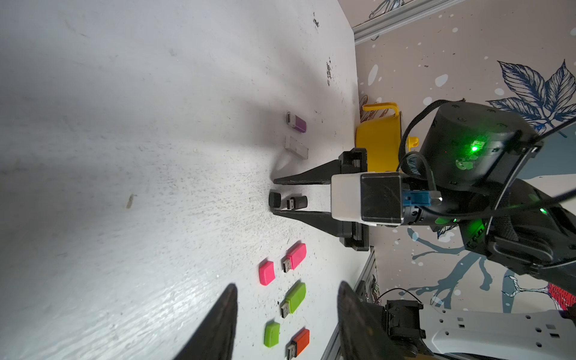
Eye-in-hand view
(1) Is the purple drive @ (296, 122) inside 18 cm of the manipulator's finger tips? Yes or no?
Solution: no
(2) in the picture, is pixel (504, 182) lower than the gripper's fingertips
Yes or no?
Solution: no
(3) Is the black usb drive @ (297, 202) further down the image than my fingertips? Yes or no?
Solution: no
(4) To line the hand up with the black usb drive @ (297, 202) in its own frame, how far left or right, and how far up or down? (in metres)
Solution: right: 0.015 m, then down: 0.070 m
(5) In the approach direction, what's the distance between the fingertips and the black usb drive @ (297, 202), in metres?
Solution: 0.173 m
